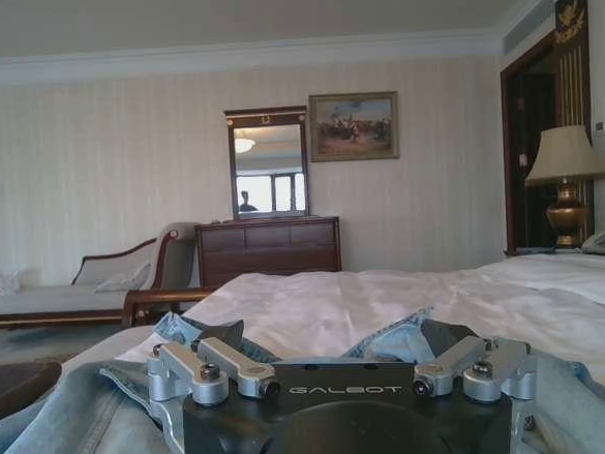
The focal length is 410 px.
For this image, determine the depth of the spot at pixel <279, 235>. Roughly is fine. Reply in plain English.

Around 3.3 m.

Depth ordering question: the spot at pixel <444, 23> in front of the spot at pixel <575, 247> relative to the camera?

no

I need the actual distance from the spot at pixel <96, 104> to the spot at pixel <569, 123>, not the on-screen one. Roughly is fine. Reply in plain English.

roughly 3.9 m

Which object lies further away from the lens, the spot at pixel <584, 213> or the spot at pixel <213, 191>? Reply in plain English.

The spot at pixel <213, 191>, by depth.

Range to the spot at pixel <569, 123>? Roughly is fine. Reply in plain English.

The depth is 2.7 m.

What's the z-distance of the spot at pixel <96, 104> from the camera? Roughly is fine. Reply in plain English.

Roughly 3.8 m.

